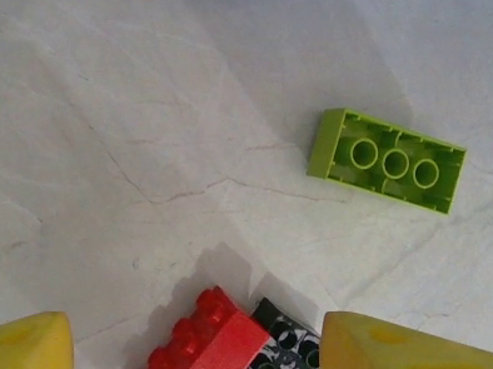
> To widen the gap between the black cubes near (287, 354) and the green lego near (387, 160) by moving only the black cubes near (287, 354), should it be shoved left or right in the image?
left
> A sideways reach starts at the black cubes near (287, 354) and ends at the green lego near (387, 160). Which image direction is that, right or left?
right
